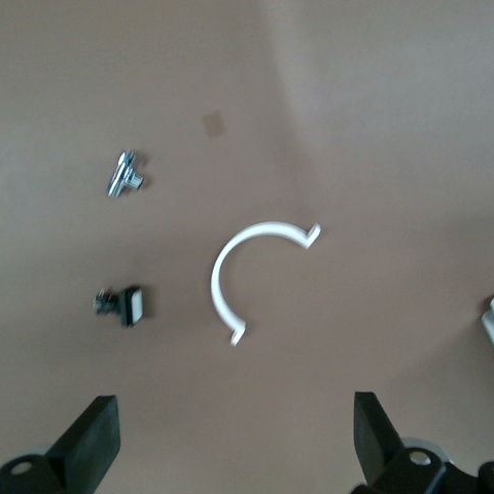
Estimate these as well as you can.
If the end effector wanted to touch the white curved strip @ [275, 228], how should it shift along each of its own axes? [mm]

25 mm right / 59 mm up / 384 mm forward

